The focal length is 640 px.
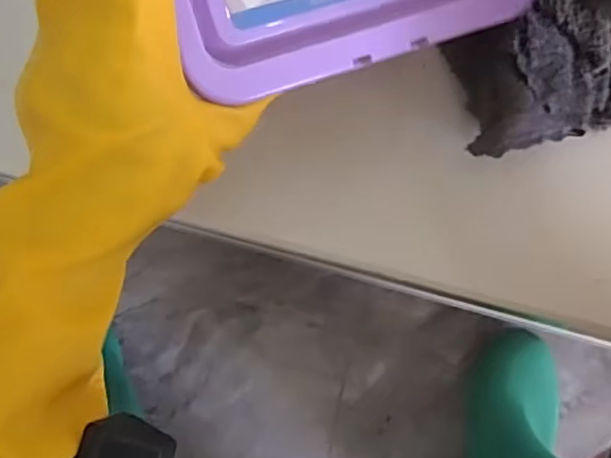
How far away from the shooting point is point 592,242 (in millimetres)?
400

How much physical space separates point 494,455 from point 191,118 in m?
0.566

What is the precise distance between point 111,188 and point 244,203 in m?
0.177

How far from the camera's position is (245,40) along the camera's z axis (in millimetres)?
251

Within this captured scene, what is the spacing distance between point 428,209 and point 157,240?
42.5 cm

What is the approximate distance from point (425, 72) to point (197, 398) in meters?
0.485

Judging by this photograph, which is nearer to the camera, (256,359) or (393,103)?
(393,103)

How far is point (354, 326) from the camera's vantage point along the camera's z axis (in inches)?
29.89

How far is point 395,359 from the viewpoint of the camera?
2.507 ft

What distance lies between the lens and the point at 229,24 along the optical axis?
0.248 metres

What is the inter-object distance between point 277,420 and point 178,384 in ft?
0.377

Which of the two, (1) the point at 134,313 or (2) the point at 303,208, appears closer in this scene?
(2) the point at 303,208

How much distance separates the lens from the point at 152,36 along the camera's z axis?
0.721 feet

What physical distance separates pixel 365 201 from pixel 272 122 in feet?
0.255

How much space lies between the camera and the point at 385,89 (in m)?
0.403

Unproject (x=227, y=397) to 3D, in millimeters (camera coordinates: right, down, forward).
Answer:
(-92, 183, 740)

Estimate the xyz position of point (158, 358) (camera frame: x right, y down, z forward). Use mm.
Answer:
(-171, 144, 742)

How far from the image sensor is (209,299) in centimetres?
75.9

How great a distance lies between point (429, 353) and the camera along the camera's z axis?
767mm

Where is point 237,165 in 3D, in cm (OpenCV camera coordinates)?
(-4.4, -4.0, 39.5)
